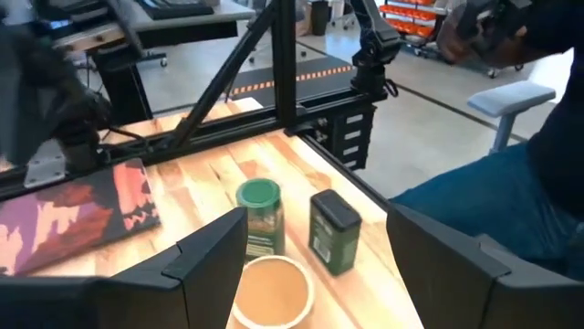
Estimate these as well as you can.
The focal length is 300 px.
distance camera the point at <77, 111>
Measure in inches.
16.3 inches from the camera.
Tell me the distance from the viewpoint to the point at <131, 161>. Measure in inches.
19.1 inches.
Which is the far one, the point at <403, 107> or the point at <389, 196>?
The point at <403, 107>, it's more distant.
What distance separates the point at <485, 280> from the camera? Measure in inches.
2.3 inches, roughly.
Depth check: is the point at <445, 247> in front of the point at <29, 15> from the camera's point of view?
Yes.
